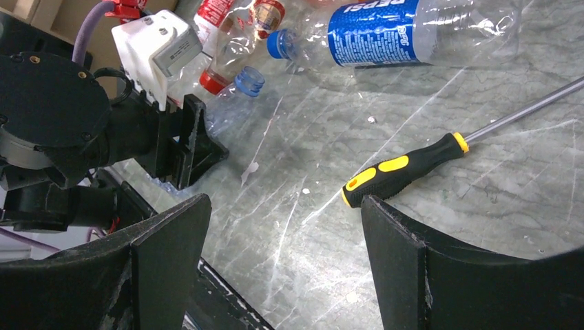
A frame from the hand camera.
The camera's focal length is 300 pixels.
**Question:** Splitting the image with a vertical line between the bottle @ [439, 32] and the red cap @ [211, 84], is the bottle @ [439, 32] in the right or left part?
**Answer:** right

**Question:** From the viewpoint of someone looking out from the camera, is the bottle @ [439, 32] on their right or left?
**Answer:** right

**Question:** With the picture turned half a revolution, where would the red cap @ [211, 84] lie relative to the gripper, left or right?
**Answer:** right

